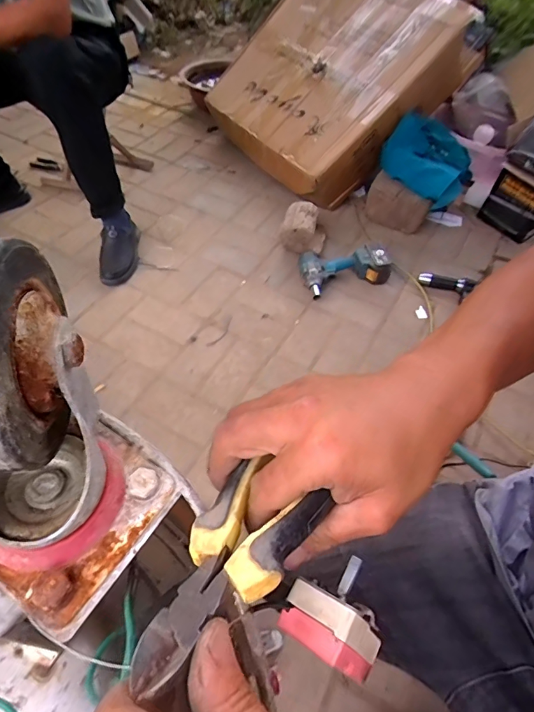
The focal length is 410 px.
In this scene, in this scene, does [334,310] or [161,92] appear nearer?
[334,310]

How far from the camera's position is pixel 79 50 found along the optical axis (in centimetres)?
90.9

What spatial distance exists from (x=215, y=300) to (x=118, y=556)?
939 mm

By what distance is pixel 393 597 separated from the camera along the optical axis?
1.487 ft

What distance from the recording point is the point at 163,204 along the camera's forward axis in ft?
4.401

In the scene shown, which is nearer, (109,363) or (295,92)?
(109,363)

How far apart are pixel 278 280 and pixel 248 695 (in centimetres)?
104.6

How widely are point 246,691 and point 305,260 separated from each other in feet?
3.485

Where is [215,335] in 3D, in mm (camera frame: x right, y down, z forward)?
(-129, -50, 1043)

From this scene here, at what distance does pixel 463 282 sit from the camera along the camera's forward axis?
3.705ft

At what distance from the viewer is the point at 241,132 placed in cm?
134.7

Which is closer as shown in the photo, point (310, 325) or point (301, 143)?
point (310, 325)

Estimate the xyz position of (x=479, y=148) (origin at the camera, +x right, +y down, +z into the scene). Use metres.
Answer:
(0.635, -0.619, 1.239)

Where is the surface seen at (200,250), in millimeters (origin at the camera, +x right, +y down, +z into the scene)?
(-197, -313, 1229)

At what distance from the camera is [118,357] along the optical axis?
97.9 cm

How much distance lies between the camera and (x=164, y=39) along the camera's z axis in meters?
2.050

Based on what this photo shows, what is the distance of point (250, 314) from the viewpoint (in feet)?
3.586

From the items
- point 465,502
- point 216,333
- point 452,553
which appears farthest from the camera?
point 216,333

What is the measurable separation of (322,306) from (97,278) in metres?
0.613

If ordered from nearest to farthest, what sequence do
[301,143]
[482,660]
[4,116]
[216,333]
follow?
[482,660]
[216,333]
[301,143]
[4,116]

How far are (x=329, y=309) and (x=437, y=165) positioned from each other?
52.0cm

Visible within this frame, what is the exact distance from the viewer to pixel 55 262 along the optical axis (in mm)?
1147

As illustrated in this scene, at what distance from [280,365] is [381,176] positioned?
63.8 centimetres
